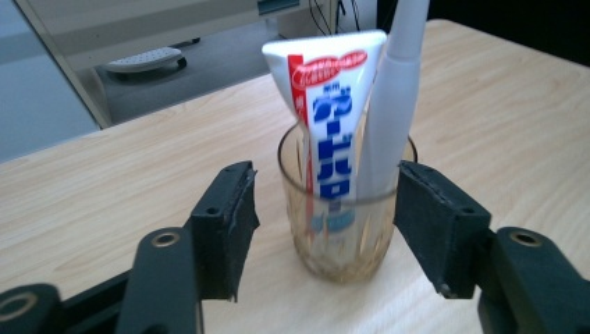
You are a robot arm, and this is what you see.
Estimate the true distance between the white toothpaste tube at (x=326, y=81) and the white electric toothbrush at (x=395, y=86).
3.2 centimeters

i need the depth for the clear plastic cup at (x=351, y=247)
18.6 centimeters

